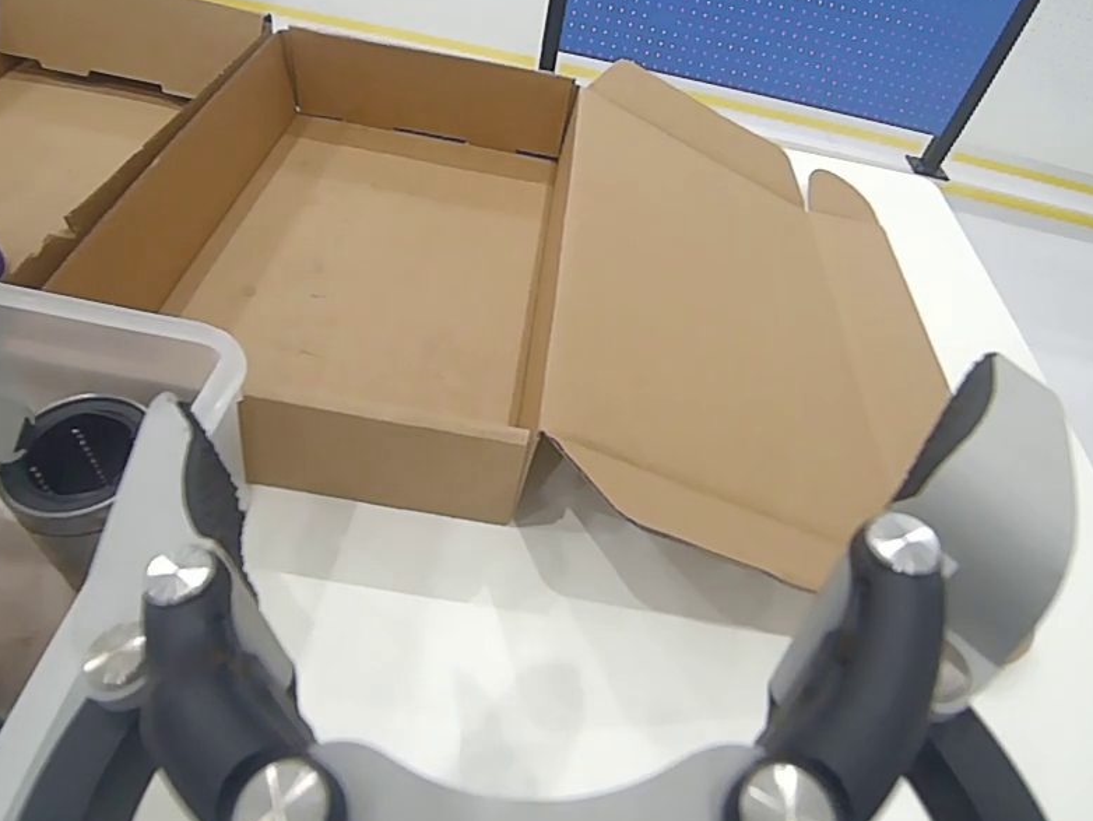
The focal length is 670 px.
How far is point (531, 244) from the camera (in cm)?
44.2
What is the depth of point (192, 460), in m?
0.10
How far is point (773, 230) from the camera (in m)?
0.47
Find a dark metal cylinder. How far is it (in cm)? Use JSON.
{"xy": [42, 487], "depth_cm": 21.6}
